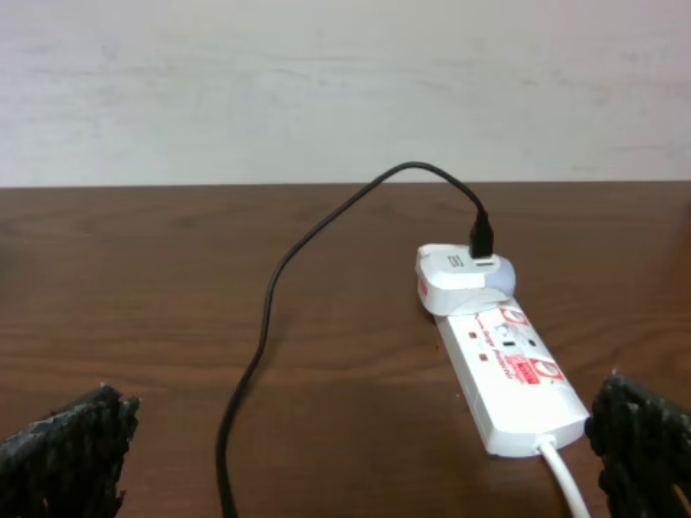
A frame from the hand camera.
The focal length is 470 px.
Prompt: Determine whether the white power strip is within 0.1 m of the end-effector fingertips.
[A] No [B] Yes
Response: [A] No

